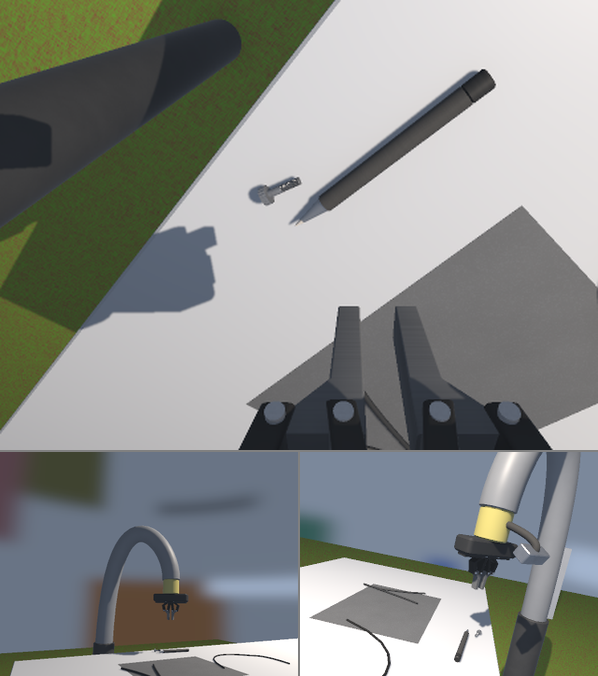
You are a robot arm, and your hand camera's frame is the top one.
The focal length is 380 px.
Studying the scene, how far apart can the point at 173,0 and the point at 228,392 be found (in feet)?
2.74

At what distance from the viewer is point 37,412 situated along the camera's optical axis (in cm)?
40.3

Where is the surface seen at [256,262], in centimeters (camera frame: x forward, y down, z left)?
(27.1, 2.7, 2.9)

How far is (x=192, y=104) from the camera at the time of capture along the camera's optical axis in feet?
3.20

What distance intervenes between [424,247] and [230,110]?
82.3cm

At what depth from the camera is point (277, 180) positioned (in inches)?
9.21

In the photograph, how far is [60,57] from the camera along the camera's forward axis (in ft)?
3.12

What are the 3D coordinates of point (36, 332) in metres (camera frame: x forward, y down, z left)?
(1.516, 0.398, 0.965)

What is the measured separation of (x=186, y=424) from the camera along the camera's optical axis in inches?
15.53

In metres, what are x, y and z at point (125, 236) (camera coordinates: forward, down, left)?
(1.225, 0.035, 0.527)

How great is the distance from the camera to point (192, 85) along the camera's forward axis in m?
0.63

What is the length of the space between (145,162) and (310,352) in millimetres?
913

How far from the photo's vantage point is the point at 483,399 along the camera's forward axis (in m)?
0.34

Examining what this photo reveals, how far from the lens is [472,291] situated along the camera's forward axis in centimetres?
26.5

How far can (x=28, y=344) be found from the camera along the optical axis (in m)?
1.56
